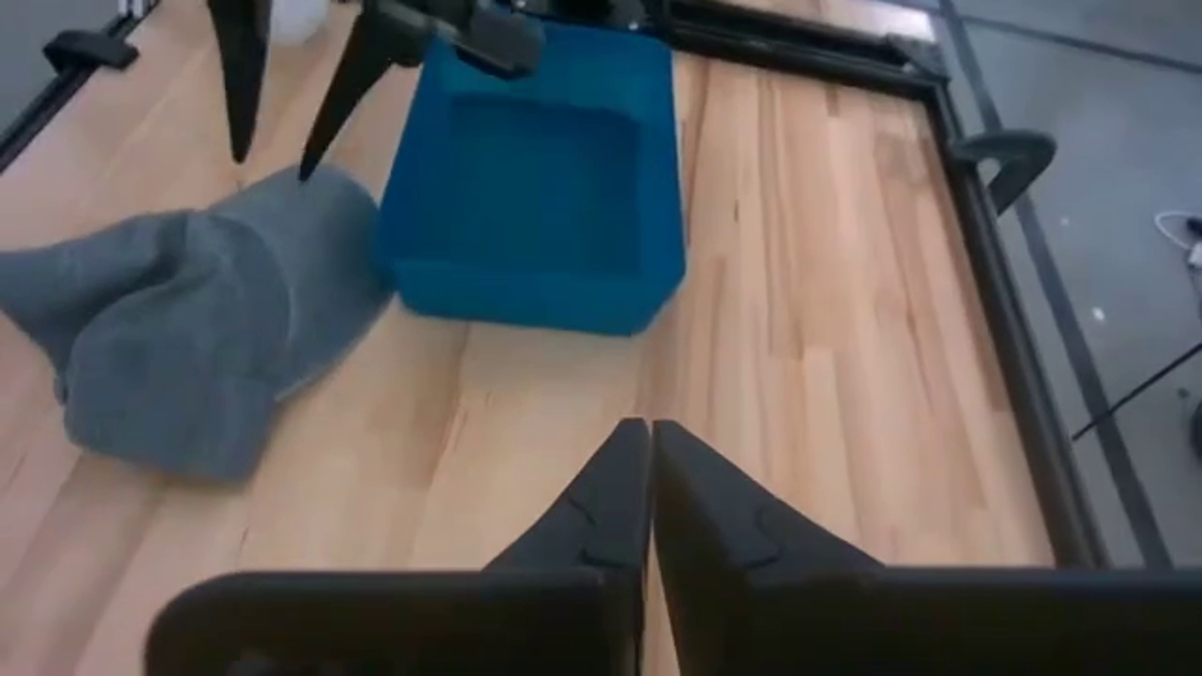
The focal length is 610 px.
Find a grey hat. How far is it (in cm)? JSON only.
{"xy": [190, 310], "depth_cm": 31.1}
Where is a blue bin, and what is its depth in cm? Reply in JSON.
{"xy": [532, 233], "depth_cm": 45.4}
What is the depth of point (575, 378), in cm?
39.7
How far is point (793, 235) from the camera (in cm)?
49.8
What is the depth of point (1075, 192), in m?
2.070
